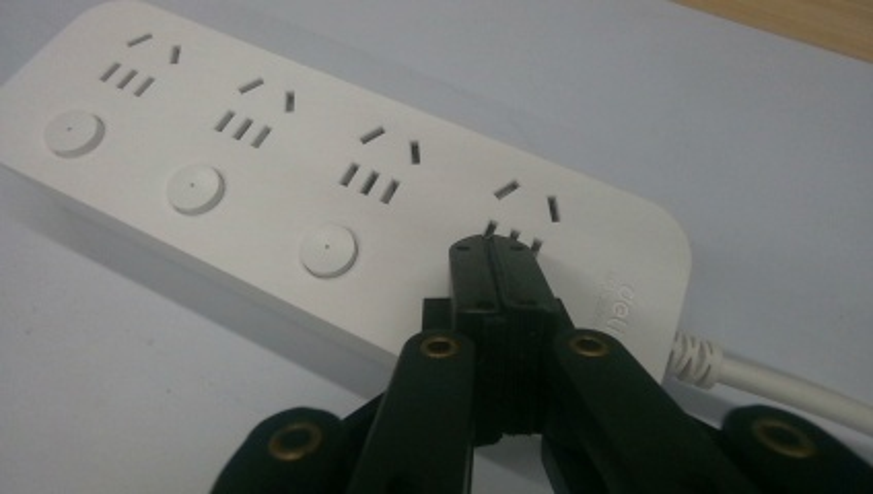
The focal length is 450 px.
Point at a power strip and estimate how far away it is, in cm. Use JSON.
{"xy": [293, 182], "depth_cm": 12.1}
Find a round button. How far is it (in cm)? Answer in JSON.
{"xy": [328, 252], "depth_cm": 11.3}
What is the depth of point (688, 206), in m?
0.159
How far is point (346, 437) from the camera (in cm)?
6.0
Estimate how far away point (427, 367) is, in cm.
6.7
